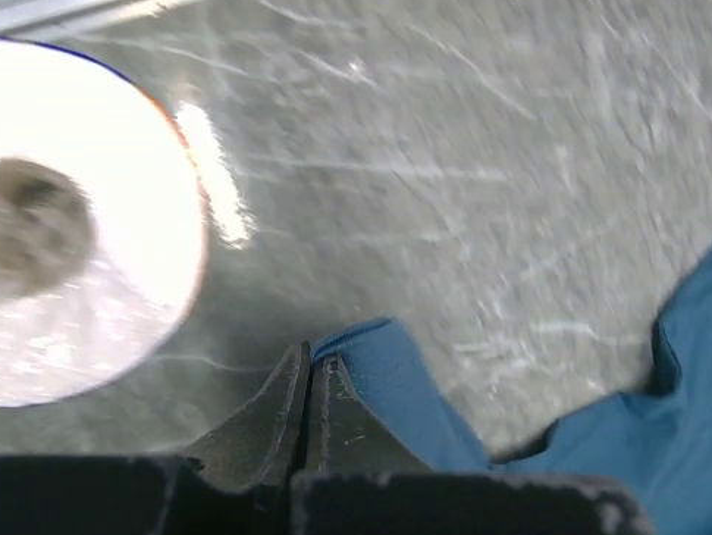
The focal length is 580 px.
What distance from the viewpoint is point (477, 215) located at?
33.0cm

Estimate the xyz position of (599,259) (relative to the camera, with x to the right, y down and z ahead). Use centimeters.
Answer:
(15.4, -0.5, 36.7)

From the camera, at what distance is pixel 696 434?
402mm

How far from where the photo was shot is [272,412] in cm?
9.7

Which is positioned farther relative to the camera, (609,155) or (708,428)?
(708,428)

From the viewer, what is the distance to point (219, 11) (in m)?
0.270

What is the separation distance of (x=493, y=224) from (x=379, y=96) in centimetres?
9.8

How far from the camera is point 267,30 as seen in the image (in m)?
0.279

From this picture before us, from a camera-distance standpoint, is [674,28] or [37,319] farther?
[674,28]

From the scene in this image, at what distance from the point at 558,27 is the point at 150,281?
287 millimetres

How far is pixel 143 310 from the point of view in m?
0.168

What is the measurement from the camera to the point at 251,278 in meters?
0.284

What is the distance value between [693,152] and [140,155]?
14.48 inches

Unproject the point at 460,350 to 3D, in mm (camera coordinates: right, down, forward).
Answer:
(60, 48, 333)

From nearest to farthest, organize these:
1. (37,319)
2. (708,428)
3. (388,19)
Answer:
(37,319)
(388,19)
(708,428)

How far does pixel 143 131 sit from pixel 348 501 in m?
0.155

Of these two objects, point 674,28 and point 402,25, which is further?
point 674,28

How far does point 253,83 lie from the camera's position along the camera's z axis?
27.8 cm

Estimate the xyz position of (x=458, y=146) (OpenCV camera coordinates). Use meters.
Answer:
(0.057, -0.067, 0.322)

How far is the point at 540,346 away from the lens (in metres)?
0.355

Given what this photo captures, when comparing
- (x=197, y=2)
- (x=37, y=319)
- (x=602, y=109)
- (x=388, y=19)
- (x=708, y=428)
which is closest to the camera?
(x=37, y=319)

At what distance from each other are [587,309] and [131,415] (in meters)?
0.276

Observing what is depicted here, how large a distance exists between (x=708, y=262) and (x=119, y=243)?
0.391 meters
